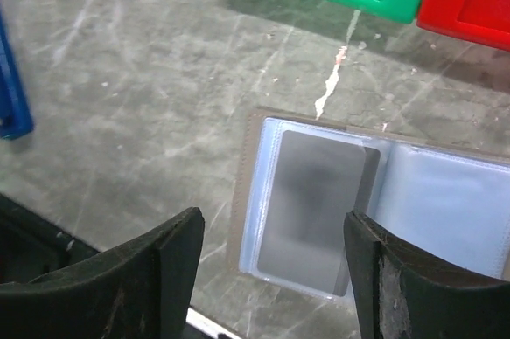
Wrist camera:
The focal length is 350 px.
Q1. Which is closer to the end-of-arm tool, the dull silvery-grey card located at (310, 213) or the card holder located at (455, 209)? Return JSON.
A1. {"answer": "dull silvery-grey card"}

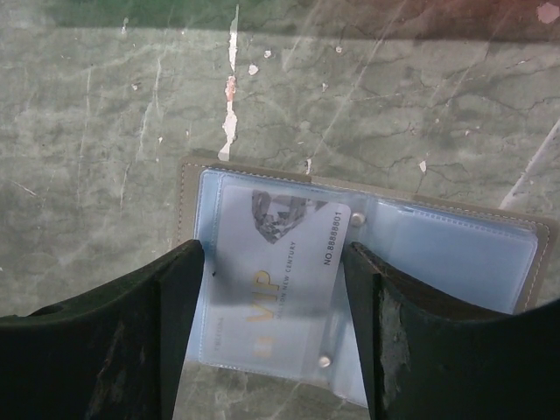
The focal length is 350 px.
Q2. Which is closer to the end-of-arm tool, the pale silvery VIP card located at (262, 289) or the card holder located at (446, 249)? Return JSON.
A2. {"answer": "pale silvery VIP card"}

